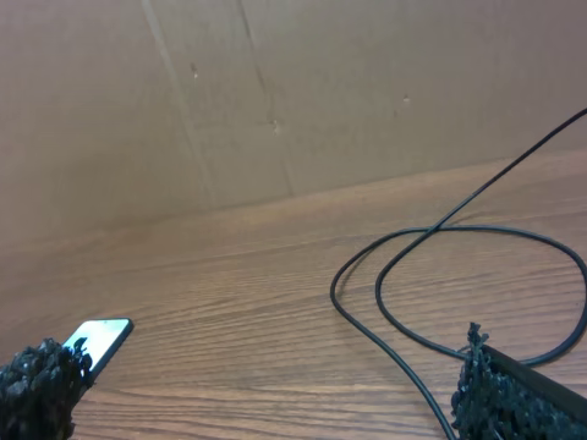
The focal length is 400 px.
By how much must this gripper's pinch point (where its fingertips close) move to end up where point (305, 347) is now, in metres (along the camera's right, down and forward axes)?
(0.015, 0.079, 0.258)

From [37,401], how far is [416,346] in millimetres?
297

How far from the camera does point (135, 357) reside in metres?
0.398

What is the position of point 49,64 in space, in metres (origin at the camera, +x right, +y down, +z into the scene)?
(-0.400, -0.256, 0.624)

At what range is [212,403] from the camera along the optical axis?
0.322m

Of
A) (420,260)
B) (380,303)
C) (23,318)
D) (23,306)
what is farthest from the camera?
(23,306)

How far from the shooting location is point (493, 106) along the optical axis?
550 millimetres

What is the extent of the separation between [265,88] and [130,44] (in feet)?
0.725

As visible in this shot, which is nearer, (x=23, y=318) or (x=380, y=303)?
(x=380, y=303)

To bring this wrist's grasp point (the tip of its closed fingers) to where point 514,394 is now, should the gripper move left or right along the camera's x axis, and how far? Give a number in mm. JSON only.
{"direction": "right", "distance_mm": 47}

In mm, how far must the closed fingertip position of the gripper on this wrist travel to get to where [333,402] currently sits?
229

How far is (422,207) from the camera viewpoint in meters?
0.516

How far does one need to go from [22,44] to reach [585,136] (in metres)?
0.853

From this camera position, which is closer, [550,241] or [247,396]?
[247,396]

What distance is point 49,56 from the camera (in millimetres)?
619

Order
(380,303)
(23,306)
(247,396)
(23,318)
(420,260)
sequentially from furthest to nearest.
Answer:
1. (23,306)
2. (23,318)
3. (420,260)
4. (380,303)
5. (247,396)

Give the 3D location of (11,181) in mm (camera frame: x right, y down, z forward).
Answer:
(-557, -76, 749)

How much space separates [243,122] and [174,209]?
0.708 ft

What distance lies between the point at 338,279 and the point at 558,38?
413 millimetres

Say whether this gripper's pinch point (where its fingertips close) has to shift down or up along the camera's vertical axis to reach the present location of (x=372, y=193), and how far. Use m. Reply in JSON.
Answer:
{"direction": "up", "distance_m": 0.073}

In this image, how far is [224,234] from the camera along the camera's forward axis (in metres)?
0.600

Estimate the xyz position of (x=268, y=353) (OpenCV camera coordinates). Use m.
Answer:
(-0.023, 0.121, 0.357)

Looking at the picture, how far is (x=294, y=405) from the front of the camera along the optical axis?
11.91 inches

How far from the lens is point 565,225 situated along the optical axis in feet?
1.343

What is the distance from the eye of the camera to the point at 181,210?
2.331 ft

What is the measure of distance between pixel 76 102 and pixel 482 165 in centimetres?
65.1

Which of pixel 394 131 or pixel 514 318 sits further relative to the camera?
pixel 394 131
